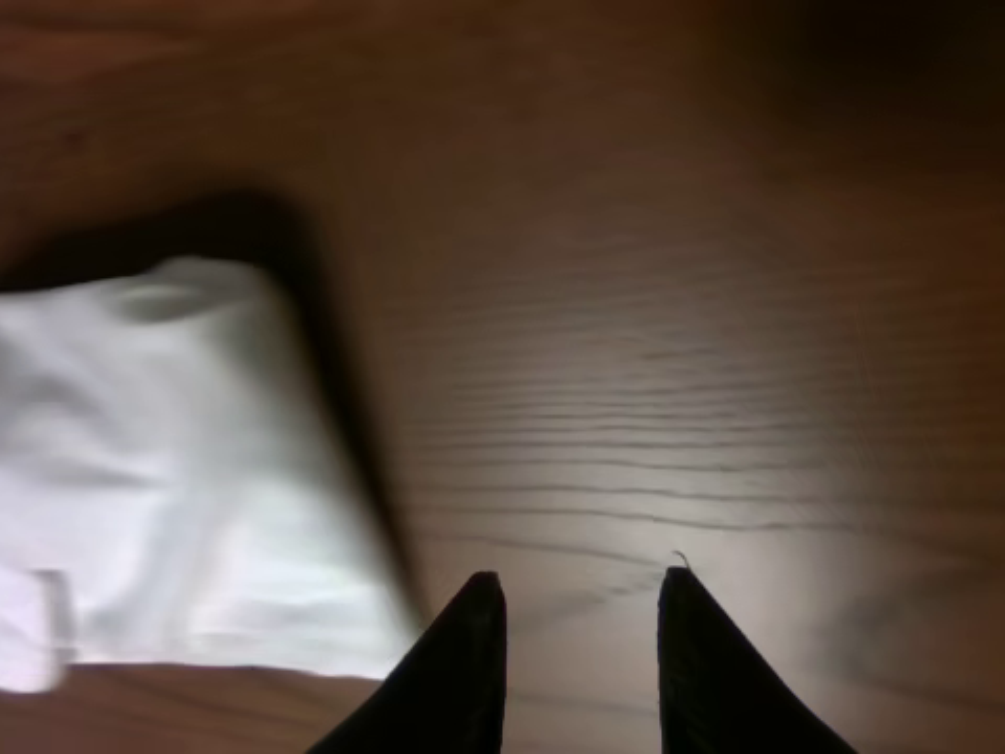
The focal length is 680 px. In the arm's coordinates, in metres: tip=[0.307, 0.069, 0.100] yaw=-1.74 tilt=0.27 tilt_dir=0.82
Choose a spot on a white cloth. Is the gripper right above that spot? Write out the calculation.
White cloth: at (147, 526)
Where the gripper would land: (667, 389)
Error right in the image ≈ -0.158 m
Error up in the image ≈ -0.045 m
Image right, in the arm's axes = (cos(yaw), sin(yaw)) = (cos(-1.74), sin(-1.74)) = (-0.168, -0.986)
Image up, in the arm's axes = (-sin(yaw), cos(yaw)) = (0.986, -0.168)
Move = error right × image right + error up × image up = -0.158 × (-0.168, -0.986) + (-0.045) × (0.986, -0.168) = (-0.018, 0.163) m
Target = tip + move = (0.307, 0.069) + (-0.018, 0.163) = (0.289, 0.232) m
Distance to move = √((-0.018)² + 0.163²) = 0.164 m
Lined up (within 0.02 m)? 0.164 ≥ 0.02, so no
